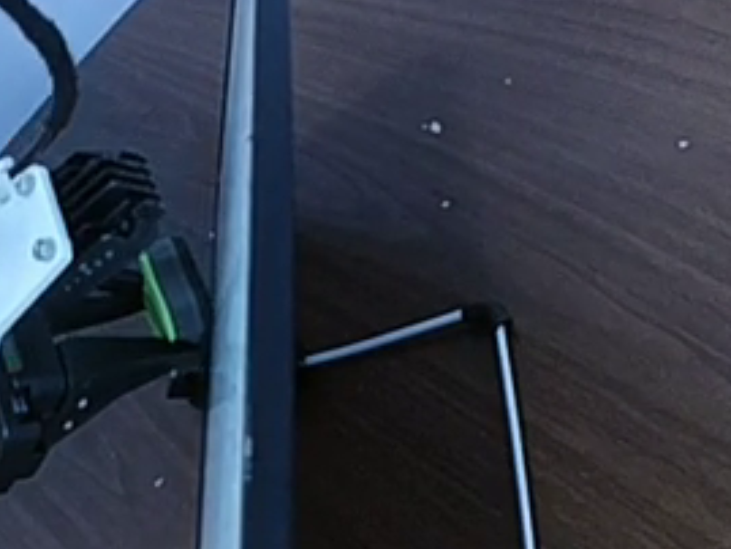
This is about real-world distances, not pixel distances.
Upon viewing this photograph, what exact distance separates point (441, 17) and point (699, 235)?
0.23 metres

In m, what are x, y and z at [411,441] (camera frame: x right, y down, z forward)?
(0.021, 0.073, 0.399)

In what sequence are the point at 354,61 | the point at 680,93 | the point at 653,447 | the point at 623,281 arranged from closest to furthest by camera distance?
the point at 653,447, the point at 623,281, the point at 680,93, the point at 354,61

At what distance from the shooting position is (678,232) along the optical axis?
0.40m

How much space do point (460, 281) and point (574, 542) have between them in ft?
0.46

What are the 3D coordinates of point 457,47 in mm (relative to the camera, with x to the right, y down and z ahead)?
(55, -132, 527)

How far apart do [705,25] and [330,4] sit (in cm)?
25.9

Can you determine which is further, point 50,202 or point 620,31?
point 620,31

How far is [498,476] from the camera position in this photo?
37.2 centimetres

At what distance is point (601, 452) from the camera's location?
0.36m

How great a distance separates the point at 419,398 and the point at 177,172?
254 millimetres

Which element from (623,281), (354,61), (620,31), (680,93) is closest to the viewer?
(623,281)

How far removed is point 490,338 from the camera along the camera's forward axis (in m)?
0.41

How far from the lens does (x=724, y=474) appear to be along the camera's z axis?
0.33m

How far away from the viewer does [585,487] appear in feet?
1.16

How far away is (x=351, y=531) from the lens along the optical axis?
1.265 feet

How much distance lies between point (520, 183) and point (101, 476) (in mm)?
263

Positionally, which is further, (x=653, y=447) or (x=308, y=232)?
(x=308, y=232)

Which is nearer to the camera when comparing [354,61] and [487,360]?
[487,360]

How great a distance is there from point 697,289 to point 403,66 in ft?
0.77

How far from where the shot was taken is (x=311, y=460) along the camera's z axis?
0.41m

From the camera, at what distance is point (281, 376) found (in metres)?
0.11

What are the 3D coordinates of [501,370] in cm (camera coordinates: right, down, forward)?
(5.9, 4.1, 39.6)
